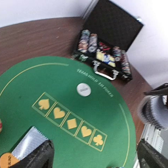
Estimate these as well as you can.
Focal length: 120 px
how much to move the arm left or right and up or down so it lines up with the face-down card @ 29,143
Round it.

0.15 m to the left; 0.12 m down

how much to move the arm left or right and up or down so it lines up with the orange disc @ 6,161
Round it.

0.19 m to the left; 0.12 m down

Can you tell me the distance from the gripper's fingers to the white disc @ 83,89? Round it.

0.29 m

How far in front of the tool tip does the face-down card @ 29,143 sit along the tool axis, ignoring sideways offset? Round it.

0.08 m

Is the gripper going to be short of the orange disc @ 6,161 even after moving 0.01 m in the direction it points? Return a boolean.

True

